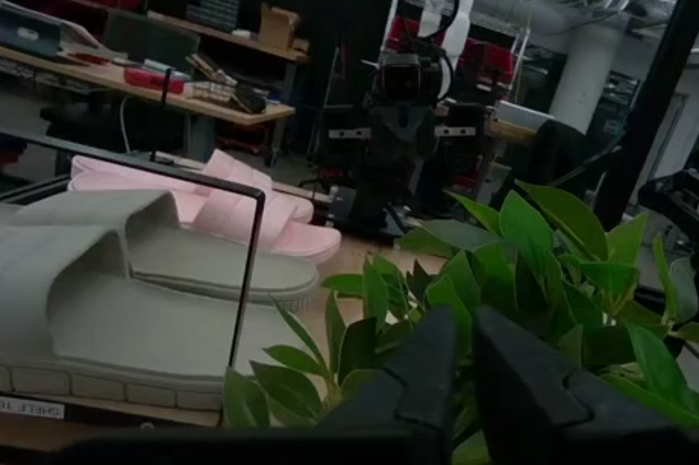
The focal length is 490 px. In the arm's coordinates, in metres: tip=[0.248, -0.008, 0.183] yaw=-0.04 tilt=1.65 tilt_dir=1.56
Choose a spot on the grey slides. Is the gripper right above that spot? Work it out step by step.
Grey slides: pixel (67, 288)
Spot straight below the gripper: below the picture
Offset right in the picture ≈ -0.193 m
Offset up in the picture ≈ 0.166 m
Picture right, in the arm's axes = (cos(yaw), sin(yaw)) = (cos(-0.04), sin(-0.04)) = (0.999, -0.040)
Picture up, in the arm's axes = (-sin(yaw), cos(yaw)) = (0.040, 0.999)
Move = offset right × picture right + offset up × picture up = -0.193 × (0.999, -0.040) + 0.166 × (0.040, 0.999) = (-0.186, 0.174) m
Target = tip + move = (0.248, -0.008) + (-0.186, 0.174) = (0.062, 0.166) m
Distance to move = √((-0.186)² + 0.174²) = 0.255 m
Lined up (within 0.02 m)? 0.255 ≥ 0.02, so no
